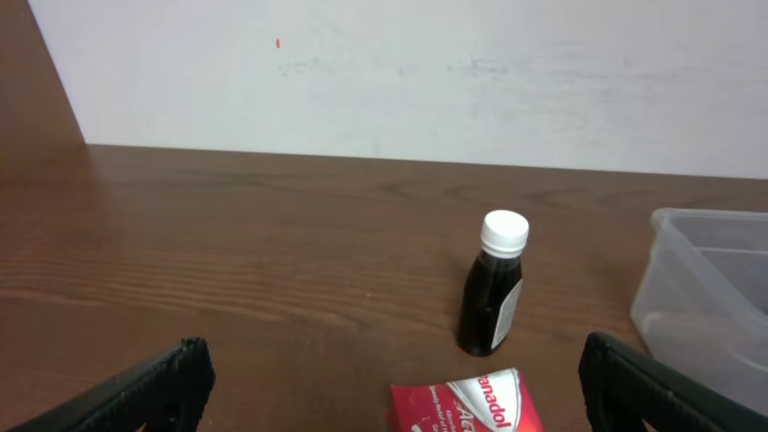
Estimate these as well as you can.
Compute the depth of the white cap seen at <505, 226> in camera coordinates.
(a) 53.7 centimeters
(b) 77.8 centimeters
(c) 25.6 centimeters
(d) 37.1 centimeters

(c) 25.6 centimeters

how far to the red packet seen at <478, 403> from the fingertips
(a) 16.3 centimeters
(b) 23.3 centimeters
(c) 33.2 centimeters

(a) 16.3 centimeters

Looking at the gripper, is the bottle seen at <495, 280> off to its left or its right?
(a) left
(b) right

(b) right

